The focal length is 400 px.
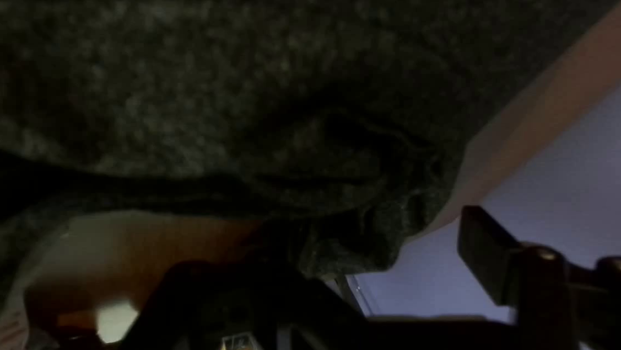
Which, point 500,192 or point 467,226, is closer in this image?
point 467,226

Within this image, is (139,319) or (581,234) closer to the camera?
(139,319)

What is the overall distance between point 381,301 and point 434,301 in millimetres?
143

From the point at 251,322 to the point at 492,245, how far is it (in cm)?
8.3

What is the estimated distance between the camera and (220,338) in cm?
11.5

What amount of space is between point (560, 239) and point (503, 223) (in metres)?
0.063

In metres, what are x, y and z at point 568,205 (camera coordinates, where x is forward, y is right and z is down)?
(0.386, 0.242, 0.028)

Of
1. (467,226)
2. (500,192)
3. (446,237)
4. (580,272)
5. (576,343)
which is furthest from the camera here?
(446,237)

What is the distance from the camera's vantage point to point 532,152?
1.293 feet

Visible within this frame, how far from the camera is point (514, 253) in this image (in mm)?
127

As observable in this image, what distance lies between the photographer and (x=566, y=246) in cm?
39.8

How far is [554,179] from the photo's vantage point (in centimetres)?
39.0

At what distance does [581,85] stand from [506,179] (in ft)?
0.430

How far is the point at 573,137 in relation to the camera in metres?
0.365

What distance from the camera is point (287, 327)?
0.097 m

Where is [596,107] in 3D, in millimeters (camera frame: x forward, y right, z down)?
(347, 240, -57)

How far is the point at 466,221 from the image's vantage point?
0.158 meters

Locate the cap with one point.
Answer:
(210, 102)
